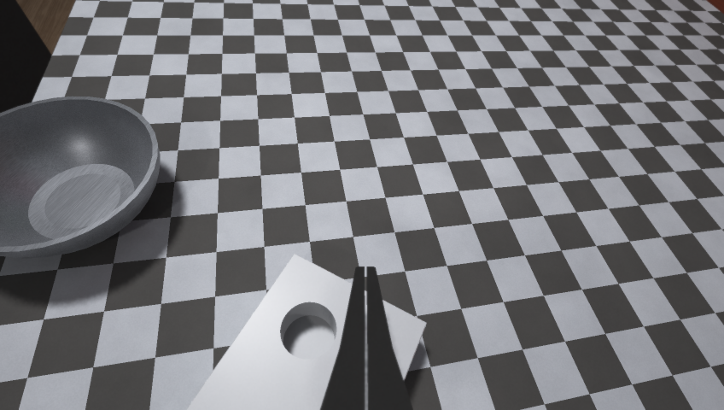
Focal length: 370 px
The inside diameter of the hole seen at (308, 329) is 2.9 centimeters.
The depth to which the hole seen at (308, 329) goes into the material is 2.4 centimeters.
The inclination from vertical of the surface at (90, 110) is 14°.
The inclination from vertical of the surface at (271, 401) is 90°.
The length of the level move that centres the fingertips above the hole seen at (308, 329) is 3.3 centimeters.
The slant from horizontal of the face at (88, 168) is 4°.
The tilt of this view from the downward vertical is 34°.
